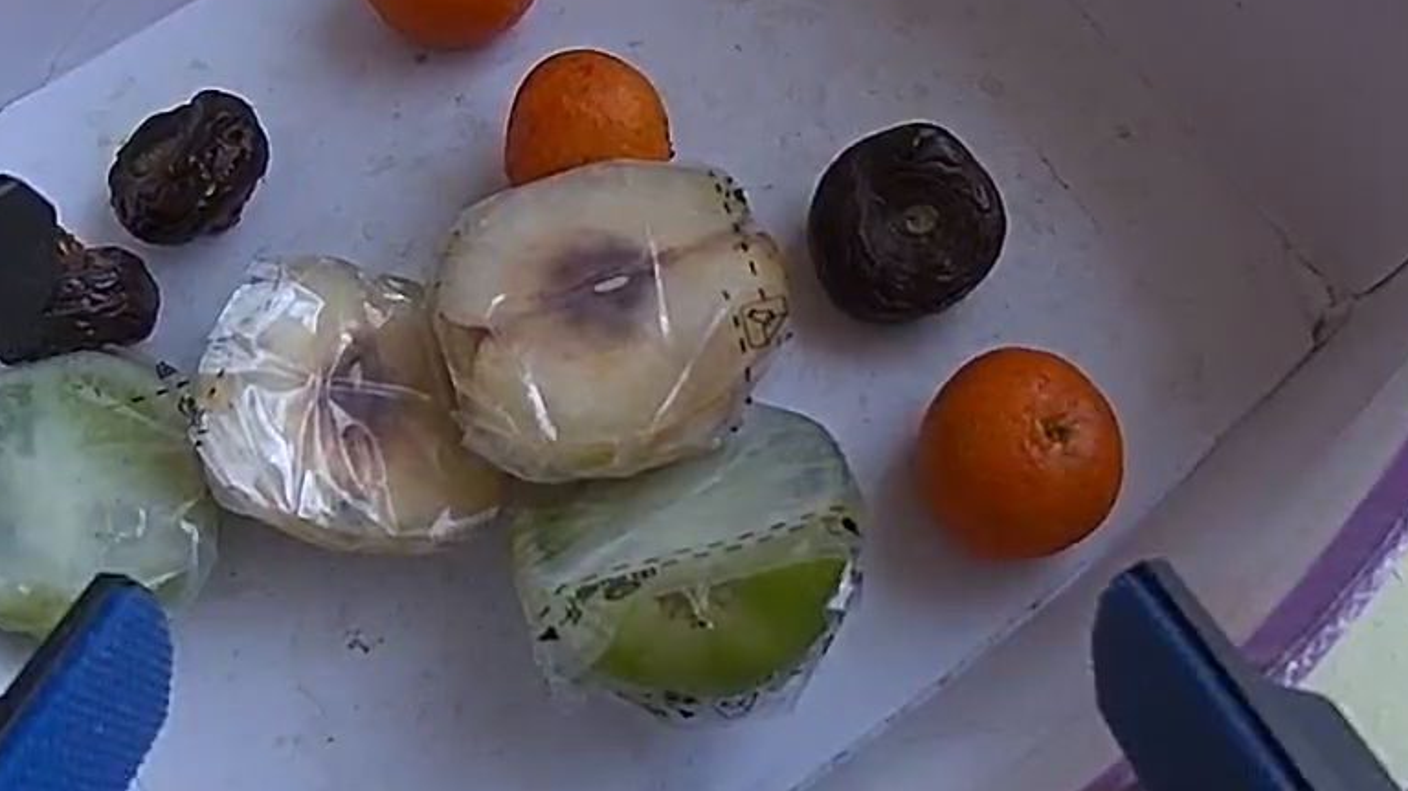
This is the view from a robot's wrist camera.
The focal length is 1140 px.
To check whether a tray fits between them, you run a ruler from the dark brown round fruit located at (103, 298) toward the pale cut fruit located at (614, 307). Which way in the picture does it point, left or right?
right
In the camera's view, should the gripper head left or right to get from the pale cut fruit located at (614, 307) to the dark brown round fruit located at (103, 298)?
left
